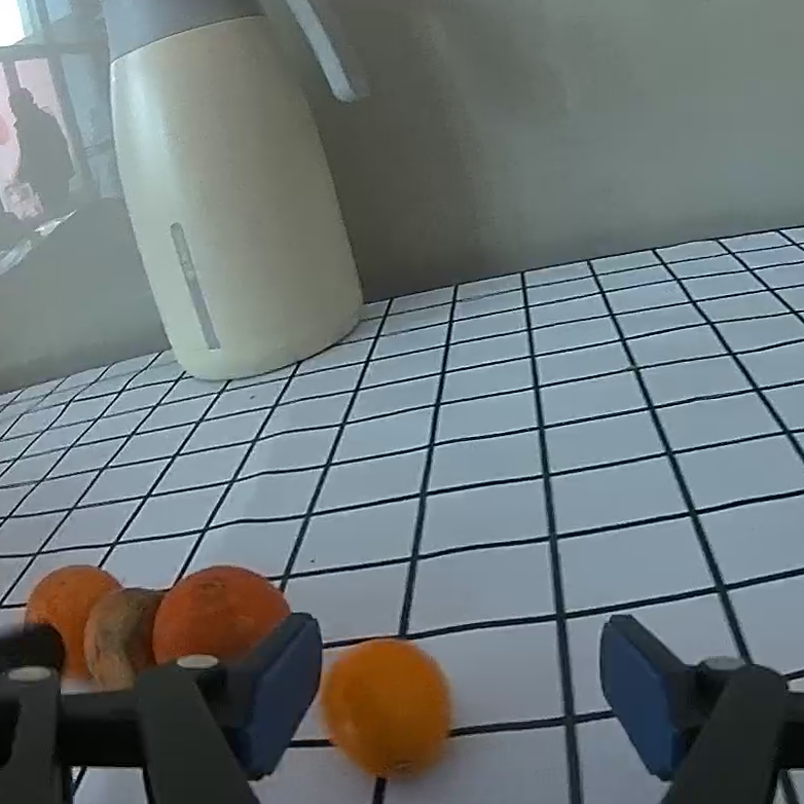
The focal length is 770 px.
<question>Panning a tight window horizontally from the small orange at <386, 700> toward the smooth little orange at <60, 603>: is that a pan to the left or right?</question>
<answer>left</answer>
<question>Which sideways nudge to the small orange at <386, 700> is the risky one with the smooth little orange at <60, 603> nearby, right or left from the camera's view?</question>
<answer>left</answer>
